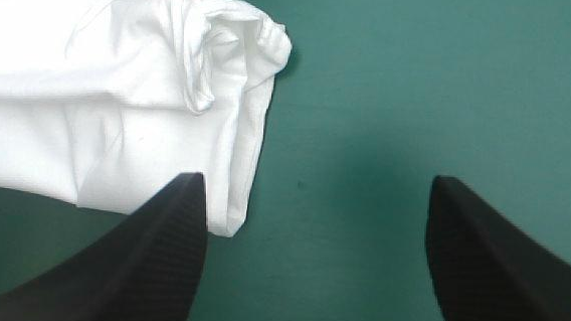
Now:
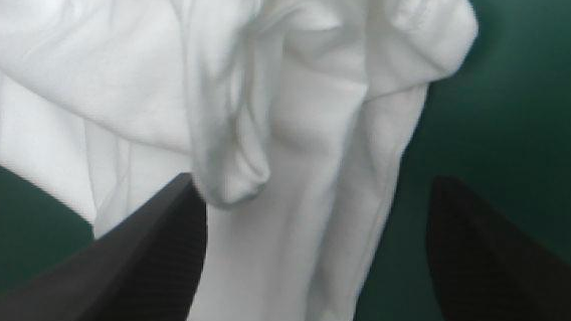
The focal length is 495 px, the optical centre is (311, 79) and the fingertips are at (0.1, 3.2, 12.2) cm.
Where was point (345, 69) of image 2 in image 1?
[236, 70]
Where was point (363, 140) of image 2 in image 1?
[245, 110]
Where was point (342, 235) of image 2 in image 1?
[238, 158]
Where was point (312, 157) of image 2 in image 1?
[224, 109]
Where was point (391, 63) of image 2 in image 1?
[255, 70]
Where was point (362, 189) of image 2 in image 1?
[246, 135]
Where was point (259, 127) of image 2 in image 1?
[207, 80]
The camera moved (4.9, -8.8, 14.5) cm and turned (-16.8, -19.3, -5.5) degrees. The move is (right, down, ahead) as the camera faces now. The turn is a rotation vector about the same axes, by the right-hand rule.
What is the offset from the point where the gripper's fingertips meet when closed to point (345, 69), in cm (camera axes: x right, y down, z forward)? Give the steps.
Same point in image 1: (236, 70)
Lens distortion: small
With the camera's turn undone = (236, 70) rotated by (16.8, 19.3, 5.5) degrees = (415, -81)
Disparity in y = -81 - 69 = -150 px
Pixels from centre = -81 - 79 = -160 px
Depth = (focal length · move down - pixels from centre · move ahead) / disparity = (495 · (-8.8) - (-160) · 14.5) / (-150) = (-4356 - (-2320)) / (-150) = -2036 / (-150) = 13.6 cm
Right of the camera = (x - centre x) · depth / focal length = (345 - 311) · 13.6 / 495 = 0.9 cm
Down from the camera = (y - centre y) · depth / focal length = (69 - 79) · 13.6 / 495 = -0.3 cm
Offset = (right, down, depth) - fingertips = (0.9, -0.3, 13.6) - (0.1, 3.2, 12.2) = (0.8, -3.5, 1.4) cm
Between the fingers? no
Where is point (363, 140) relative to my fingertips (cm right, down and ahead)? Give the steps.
Same point in image 1: (245, 110)
Lens distortion: small
With the camera's turn undone = (245, 110) rotated by (16.8, 19.3, 5.5) degrees = (420, -37)
Disparity in y = -37 - 140 = -177 px
Pixels from centre = -37 - 79 = -116 px
Depth = (focal length · move down - pixels from centre · move ahead) / disparity = (495 · (-8.8) - (-116) · 14.5) / (-177) = (-4356 - (-1682)) / (-177) = -2674 / (-177) = 15.1 cm
Right of the camera = (x - centre x) · depth / focal length = (363 - 311) · 15.1 / 495 = 1.6 cm
Down from the camera = (y - centre y) · depth / focal length = (140 - 79) · 15.1 / 495 = 1.9 cm
Offset = (right, down, depth) - fingertips = (1.6, 1.9, 15.1) - (0.1, 3.2, 12.2) = (1.5, -1.3, 2.9) cm
Between the fingers? no
